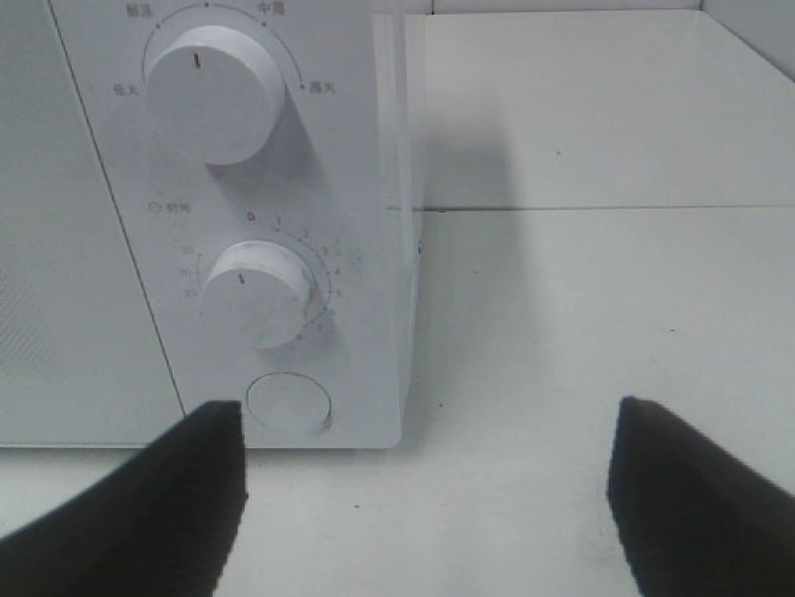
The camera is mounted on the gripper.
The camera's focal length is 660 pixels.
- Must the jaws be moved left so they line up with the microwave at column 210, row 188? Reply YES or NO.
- YES
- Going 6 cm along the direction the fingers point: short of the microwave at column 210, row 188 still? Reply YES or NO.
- YES
